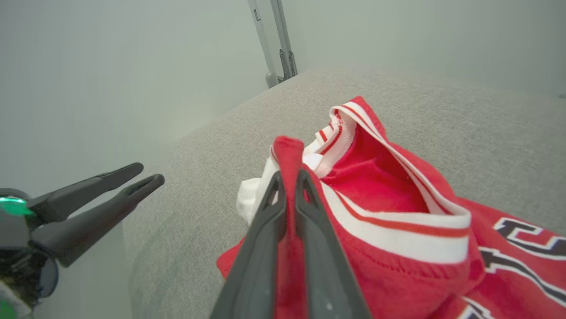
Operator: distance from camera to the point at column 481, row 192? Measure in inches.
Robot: 6.3
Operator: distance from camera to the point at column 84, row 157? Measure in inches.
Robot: 24.7
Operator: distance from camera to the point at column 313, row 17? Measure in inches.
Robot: 34.1
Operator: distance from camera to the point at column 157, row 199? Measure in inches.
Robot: 10.8
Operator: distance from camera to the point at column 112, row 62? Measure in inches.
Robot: 23.0
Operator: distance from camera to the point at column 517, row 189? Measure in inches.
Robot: 6.0
